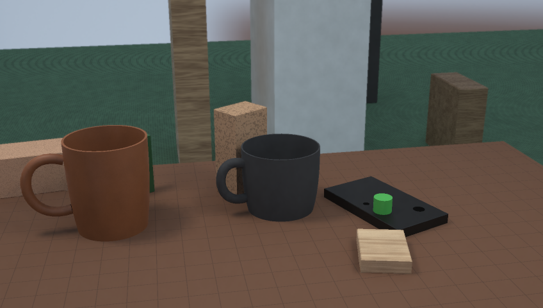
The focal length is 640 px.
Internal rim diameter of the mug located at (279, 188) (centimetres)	7.9
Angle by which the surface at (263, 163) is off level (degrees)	90
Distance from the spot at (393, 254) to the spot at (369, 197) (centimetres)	12.8
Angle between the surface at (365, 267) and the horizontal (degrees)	90
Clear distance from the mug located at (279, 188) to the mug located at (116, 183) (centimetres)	6.7
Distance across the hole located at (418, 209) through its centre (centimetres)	1.2
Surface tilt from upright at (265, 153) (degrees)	2
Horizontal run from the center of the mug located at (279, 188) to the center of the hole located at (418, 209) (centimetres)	14.5
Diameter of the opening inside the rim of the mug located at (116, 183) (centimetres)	7.7
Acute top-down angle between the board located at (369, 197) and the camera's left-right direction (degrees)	58
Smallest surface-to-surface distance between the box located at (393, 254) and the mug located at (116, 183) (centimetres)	20.8
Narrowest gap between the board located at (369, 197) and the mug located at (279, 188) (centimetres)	1.8
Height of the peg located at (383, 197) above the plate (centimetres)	1.5
